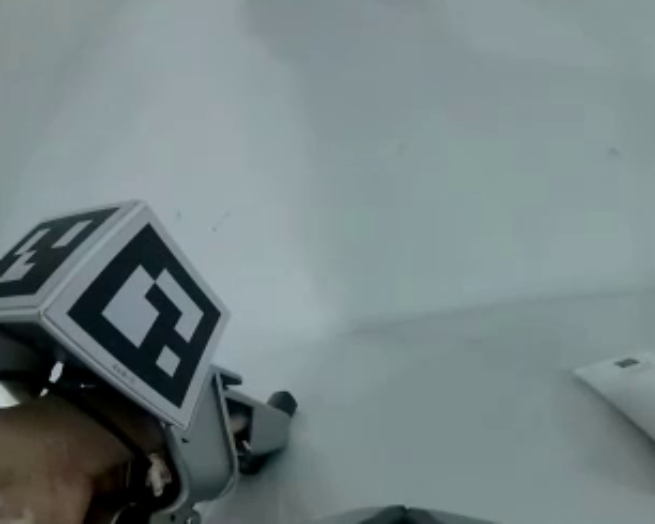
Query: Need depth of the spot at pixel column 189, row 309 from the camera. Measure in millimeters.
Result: about 125 millimeters
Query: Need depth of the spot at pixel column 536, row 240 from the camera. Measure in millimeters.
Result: about 254 millimeters
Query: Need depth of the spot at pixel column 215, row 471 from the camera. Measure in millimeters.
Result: about 111 millimeters
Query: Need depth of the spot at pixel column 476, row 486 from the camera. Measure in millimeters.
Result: about 118 millimeters
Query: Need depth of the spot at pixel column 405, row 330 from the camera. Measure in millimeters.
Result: about 316 millimeters
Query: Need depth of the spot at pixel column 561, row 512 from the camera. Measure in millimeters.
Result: about 83 millimeters
